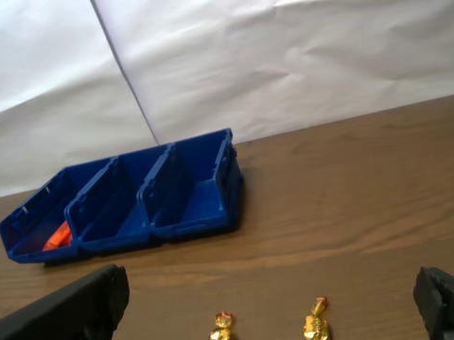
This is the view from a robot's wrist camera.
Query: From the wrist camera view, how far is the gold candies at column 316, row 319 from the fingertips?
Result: approx 7.0 in
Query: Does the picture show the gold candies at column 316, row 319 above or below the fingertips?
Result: below
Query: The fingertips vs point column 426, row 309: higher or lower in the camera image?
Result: higher
